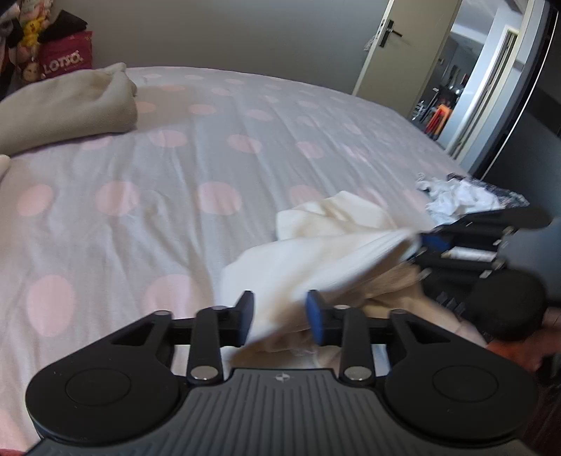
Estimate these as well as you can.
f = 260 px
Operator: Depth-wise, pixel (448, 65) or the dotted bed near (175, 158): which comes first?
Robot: the dotted bed near (175, 158)
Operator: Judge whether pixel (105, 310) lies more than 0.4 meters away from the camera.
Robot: no
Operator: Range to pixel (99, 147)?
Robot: 0.374 meters
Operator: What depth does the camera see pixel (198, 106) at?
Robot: 0.583 meters
